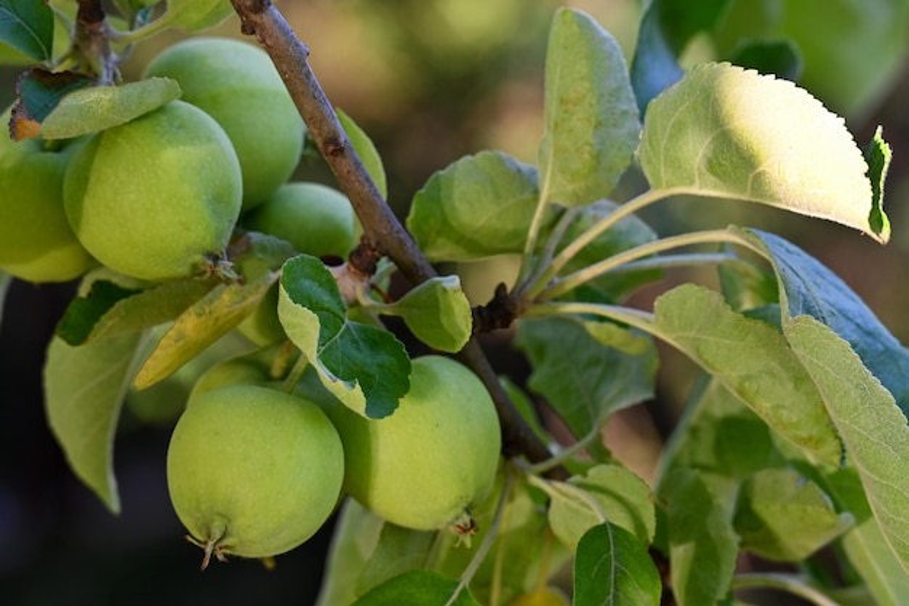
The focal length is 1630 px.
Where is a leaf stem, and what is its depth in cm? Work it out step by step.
Position in the image: (632, 257)
Endpoints: (536, 292), (726, 230)
Size in pixels = √((726 − 536)² + (292 − 230)²) = 200 px
Real size ≈ 5.2 cm
Distance from the camera = focal length × real size ÷ size in pixels = 1630 × 5.2 ÷ 200 = 42.4 cm
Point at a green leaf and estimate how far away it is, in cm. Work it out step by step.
Position in the image: (755, 146)
Endpoints: (648, 111), (869, 186)
Size in pixels = √((869 − 648)² + (186 − 111)²) = 233 px
Real size ≈ 5.3 cm
Distance from the camera = focal length × real size ÷ size in pixels = 1630 × 5.3 ÷ 233 = 37.1 cm
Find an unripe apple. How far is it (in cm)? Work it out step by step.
Position in the image: (156, 194)
Endpoints: (82, 241), (230, 144)
Size in pixels = √((230 − 82)² + (241 − 144)²) = 177 px
Real size ≈ 4.0 cm
Distance from the camera = focal length × real size ÷ size in pixels = 1630 × 4.0 ÷ 177 = 36.8 cm
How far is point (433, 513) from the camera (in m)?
0.387
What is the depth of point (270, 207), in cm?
42.5
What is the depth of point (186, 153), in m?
0.370
